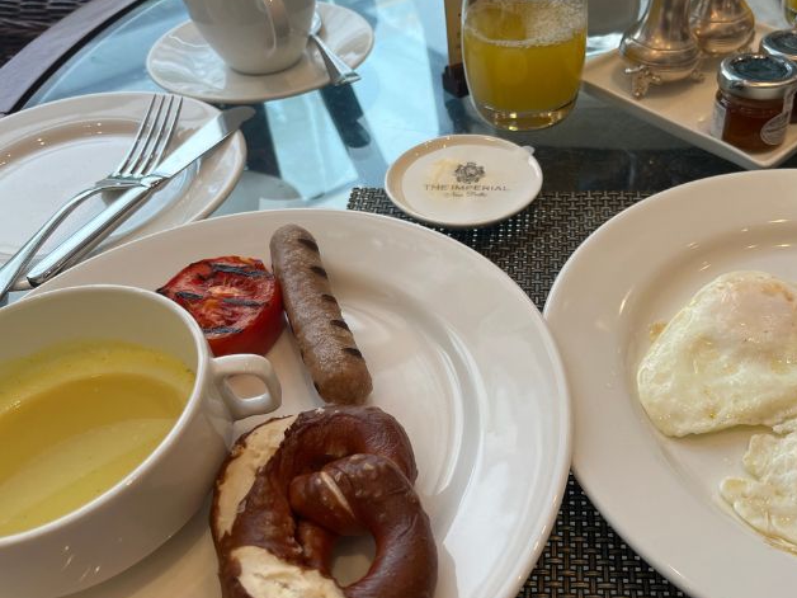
The scene depth at the second glass of orange juice near (524,37) is 55.4 centimeters.
The scene depth at the fried egg near (751,352) is 43.6 centimeters.
The scene depth at the pretzel near (302,536) is 35.0 centimeters.
The scene depth at the point at (729,321) is 44.2 centimeters.
The scene depth at the white ceramic tray near (699,100) is 58.5 centimeters.
